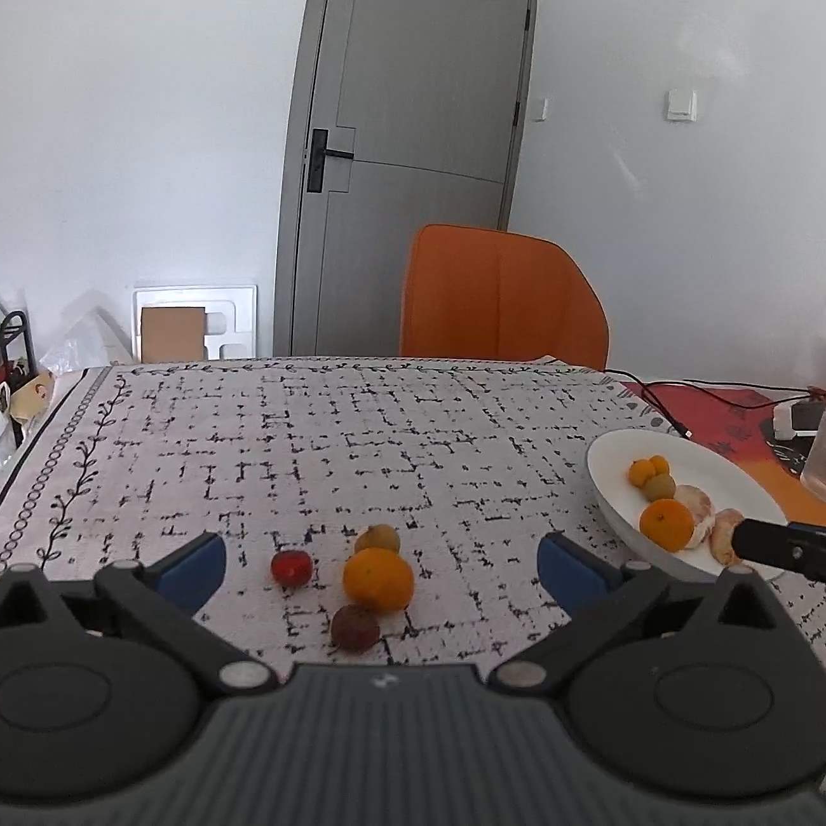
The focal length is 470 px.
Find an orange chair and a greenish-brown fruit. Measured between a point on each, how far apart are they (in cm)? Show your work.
Orange chair: at (501, 299), depth ≈ 88.7 cm
Greenish-brown fruit: at (378, 539), depth ≈ 27.3 cm
Gap across the image ≈ 38.9 cm
Depth gap = 88.7 - 27.3 = 61.4 cm
Straight-line distance = sqrt(gap across the image^2 + depth gap^2) = sqrt(38.9^2 + 61.4^2) = 72.7 cm
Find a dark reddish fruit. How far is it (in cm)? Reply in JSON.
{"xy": [356, 628], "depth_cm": 21.9}
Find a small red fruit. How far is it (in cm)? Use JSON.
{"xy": [291, 567], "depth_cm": 25.1}
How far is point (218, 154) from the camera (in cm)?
135.5
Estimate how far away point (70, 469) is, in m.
0.31
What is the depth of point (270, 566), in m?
0.27
